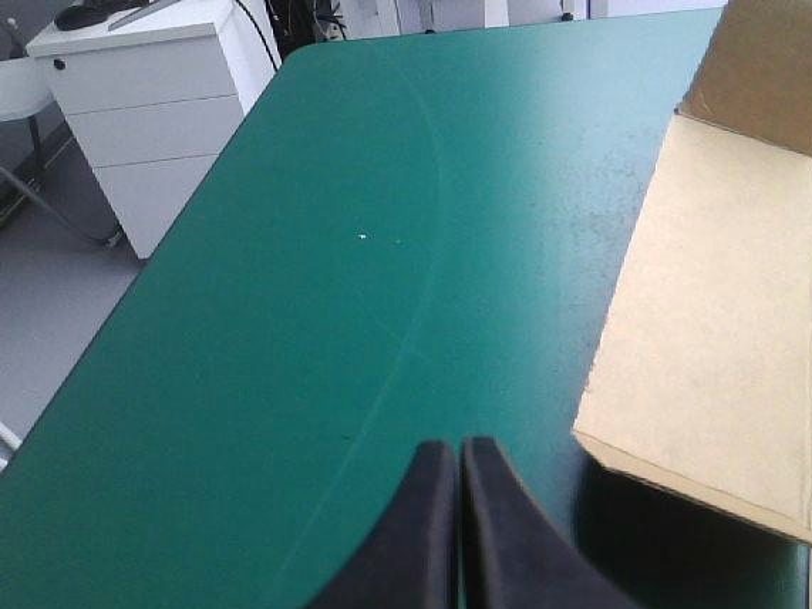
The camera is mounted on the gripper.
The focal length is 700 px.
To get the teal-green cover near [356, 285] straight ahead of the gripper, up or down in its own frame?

down

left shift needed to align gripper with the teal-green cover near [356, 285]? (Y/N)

Y

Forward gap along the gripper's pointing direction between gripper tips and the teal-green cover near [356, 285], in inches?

12.1in

